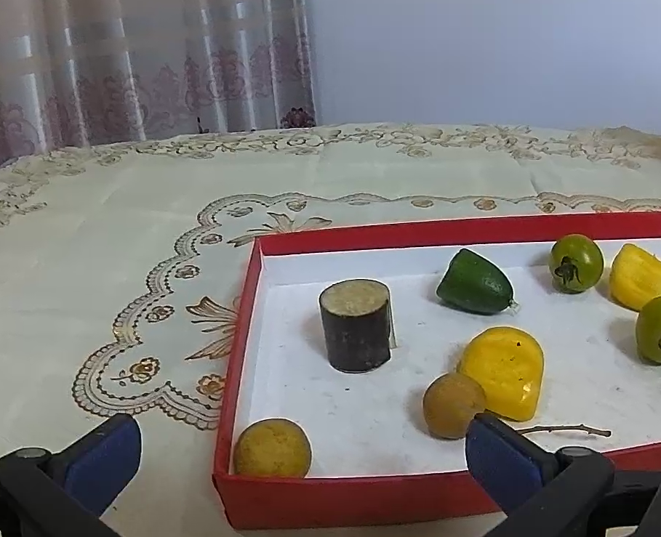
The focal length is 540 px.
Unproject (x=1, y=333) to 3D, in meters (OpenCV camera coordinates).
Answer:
(-0.216, 0.041, 0.309)

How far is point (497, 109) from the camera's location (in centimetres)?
123.0

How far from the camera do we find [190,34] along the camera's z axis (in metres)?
1.08

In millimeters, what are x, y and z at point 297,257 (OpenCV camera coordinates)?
(-20, -7, 333)

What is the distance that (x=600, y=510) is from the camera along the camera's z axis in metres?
0.08

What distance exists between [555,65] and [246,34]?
729 mm

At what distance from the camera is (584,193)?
45.2cm

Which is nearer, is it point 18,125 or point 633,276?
point 633,276

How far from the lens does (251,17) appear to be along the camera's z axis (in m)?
1.20

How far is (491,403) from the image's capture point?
0.734ft

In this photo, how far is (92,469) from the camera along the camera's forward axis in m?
0.10

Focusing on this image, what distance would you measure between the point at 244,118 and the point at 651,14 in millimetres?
1008

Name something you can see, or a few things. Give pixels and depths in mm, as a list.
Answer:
- red tray (455, 497): 173 mm

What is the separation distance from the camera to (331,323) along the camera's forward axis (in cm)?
25.2

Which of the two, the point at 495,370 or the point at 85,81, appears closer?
the point at 495,370

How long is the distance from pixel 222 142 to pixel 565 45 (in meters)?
0.90

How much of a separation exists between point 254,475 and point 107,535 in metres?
0.12

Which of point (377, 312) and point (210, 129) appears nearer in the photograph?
point (377, 312)
